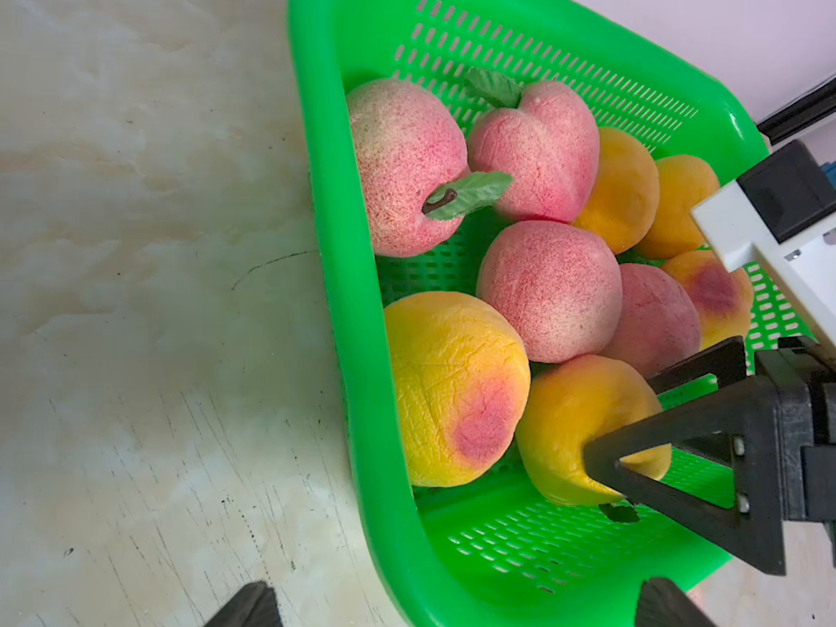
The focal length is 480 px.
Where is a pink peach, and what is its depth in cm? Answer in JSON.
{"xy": [549, 268], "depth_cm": 22.9}
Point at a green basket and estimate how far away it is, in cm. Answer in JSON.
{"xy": [516, 577], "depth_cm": 18.1}
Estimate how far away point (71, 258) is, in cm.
18.1
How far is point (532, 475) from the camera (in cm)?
23.6
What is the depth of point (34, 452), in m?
0.162
